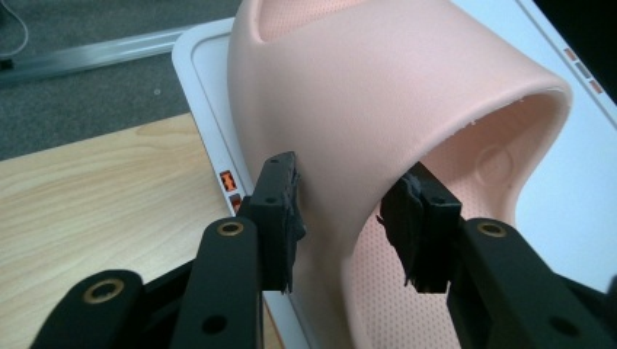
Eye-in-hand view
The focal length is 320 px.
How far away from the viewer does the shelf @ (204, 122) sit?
around 6.0 in

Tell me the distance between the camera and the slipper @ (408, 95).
around 3.5 in

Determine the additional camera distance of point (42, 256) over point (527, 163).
around 5.9 in

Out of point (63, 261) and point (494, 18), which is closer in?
point (494, 18)

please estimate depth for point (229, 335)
around 1.8 in

